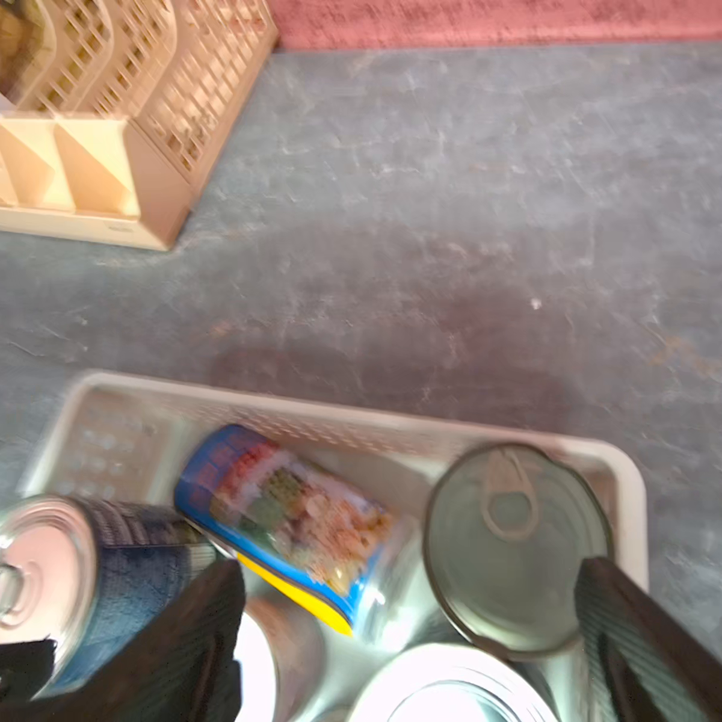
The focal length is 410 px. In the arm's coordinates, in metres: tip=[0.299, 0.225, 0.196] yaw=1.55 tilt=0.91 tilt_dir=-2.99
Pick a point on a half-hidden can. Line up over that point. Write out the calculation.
Half-hidden can: at (68, 570)
Going straight down, the gripper lands at: (446, 573)
Error right in the image: about -0.178 m
Error up in the image: about -0.003 m
Image right, in the arm's axes = (cos(yaw), sin(yaw)) = (cos(1.55), sin(1.55)) = (0.021, 1.000)
Image up, in the arm's axes = (-sin(yaw), cos(yaw)) = (-1.000, 0.021)
Move = error right * image right + error up * image up = -0.178 * (0.021, 1.000) + (-0.003) * (-1.000, 0.021) = (-0.001, -0.178) m
Target = tip + move = (0.299, 0.225) + (-0.001, -0.178) = (0.298, 0.047) m
Distance to move = sqrt((-0.001)^2 + (-0.178)^2) = 0.178 m
Lined up already (within 0.02 m)? 0.178 >= 0.02, so no
